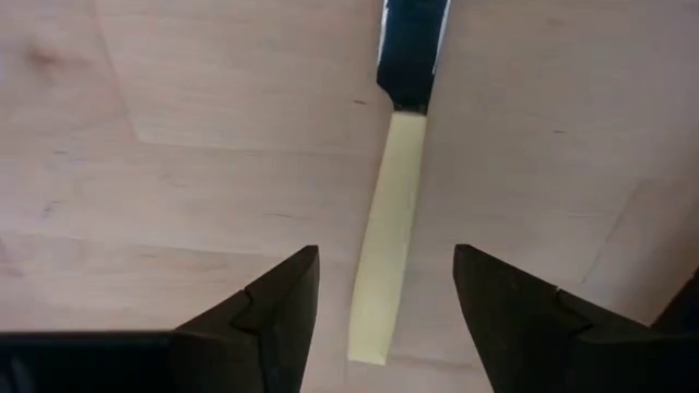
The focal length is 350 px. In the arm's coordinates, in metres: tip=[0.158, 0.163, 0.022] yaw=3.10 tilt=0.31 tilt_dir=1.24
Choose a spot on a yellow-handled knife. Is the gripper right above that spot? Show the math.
Yellow-handled knife: at (390, 230)
Spot straight below the gripper: (386, 208)
Gap right in the picture ≈ 0.002 m
Gap up in the picture ≈ -0.010 m
Picture right, in the arm's axes = (cos(yaw), sin(yaw)) = (cos(3.10), sin(3.10)) = (-0.999, 0.042)
Picture up, in the arm's axes = (-sin(yaw), cos(yaw)) = (-0.042, -0.999)
Move = gap right · picture right + gap up · picture up = 0.002 · (-0.999, 0.042) + (-0.010) · (-0.042, -0.999) = (-0.002, 0.010) m
Target = tip + move = (0.158, 0.163) + (-0.002, 0.010) = (0.156, 0.173) m
Distance to move = √((-0.002)² + 0.010²) = 0.010 m
Lined up (within 0.02 m)? 0.010 < 0.02, so yes
